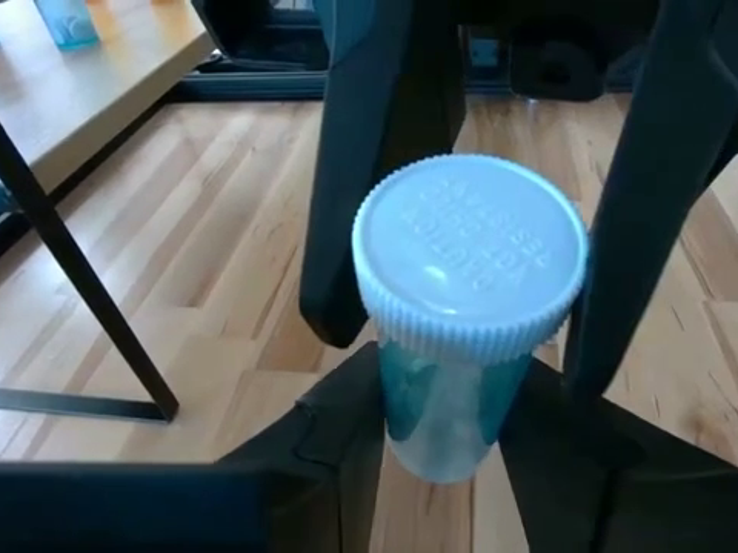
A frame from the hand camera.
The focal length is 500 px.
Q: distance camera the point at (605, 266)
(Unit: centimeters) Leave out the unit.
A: 6.7
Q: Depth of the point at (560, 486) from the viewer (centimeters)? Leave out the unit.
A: 7.0
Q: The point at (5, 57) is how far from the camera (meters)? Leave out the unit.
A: 0.279
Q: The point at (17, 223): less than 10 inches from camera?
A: Nope.
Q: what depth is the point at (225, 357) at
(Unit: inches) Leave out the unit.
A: 11.7
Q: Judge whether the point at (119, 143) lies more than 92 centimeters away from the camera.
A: Nope.
